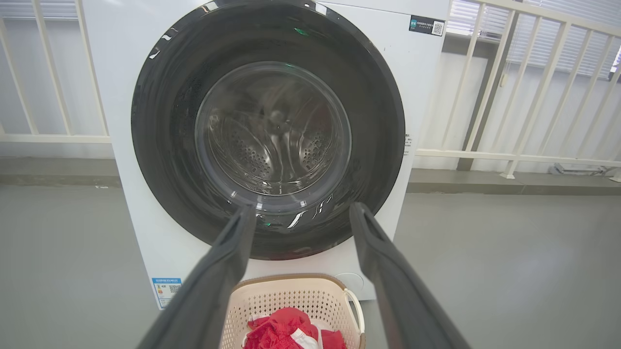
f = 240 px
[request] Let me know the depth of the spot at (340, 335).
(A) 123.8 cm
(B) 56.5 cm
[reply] B
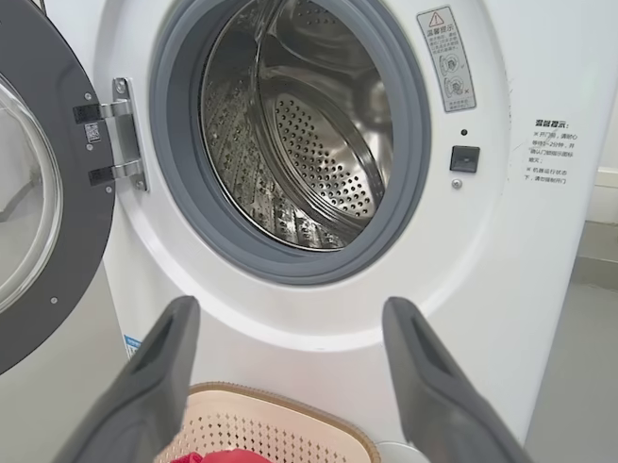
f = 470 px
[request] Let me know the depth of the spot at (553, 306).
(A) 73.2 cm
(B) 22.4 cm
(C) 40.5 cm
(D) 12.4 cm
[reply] C
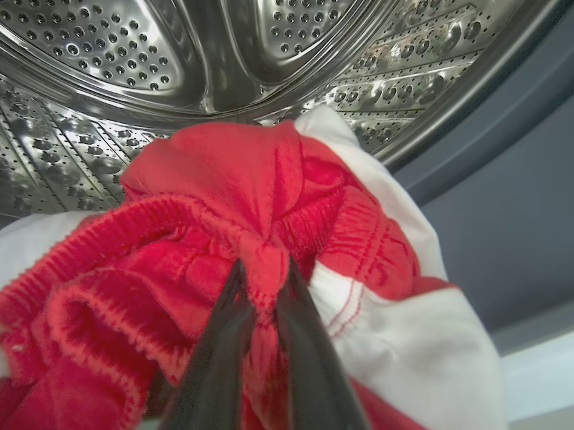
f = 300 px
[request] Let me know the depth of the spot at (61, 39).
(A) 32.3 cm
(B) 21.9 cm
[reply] A
